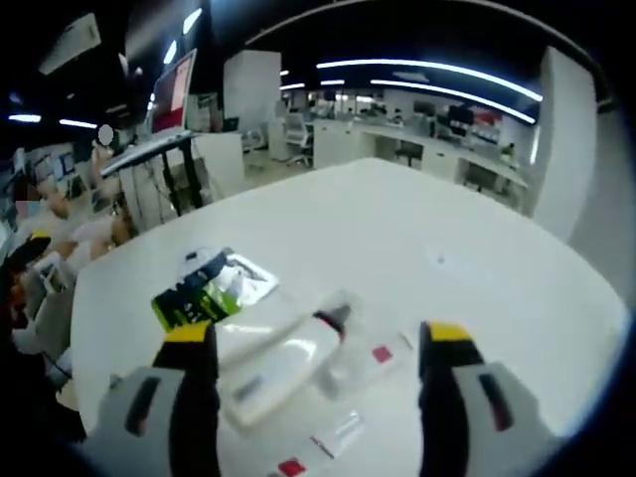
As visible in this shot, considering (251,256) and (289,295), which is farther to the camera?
(251,256)

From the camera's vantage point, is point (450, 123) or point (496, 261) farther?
point (450, 123)

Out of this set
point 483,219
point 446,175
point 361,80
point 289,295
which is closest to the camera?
point 289,295

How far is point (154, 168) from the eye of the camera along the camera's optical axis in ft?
3.913

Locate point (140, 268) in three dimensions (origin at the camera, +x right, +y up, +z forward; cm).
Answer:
(-31.5, -6.0, 26.9)

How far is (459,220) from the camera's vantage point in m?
0.434

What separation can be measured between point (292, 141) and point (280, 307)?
10.968 ft

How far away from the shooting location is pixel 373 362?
15.7 cm

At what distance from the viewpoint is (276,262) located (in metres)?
0.305

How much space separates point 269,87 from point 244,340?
5044 mm

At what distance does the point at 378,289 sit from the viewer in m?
0.264

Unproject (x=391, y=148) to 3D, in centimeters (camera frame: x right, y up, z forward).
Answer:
(115.3, 136.1, 293.2)

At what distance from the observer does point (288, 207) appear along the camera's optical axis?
45.4cm

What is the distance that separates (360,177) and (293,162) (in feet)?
10.193

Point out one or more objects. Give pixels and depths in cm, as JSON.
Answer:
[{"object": "green-and-black pouch", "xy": [189, 298], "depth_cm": 23.3}]

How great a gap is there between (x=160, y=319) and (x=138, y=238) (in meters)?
0.264

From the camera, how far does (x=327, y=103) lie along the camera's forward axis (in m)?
4.271

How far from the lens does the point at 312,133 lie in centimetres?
303.1
